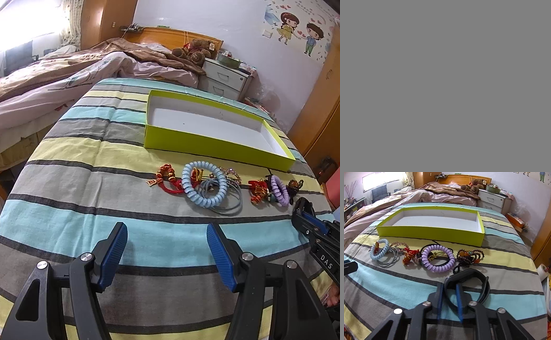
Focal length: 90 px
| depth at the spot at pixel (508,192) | 100.0cm |
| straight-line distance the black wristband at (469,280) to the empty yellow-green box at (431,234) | 12.0cm |
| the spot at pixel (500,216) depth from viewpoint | 36.5cm |
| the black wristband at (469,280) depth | 13.5cm |
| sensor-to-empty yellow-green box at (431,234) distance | 19.3cm |
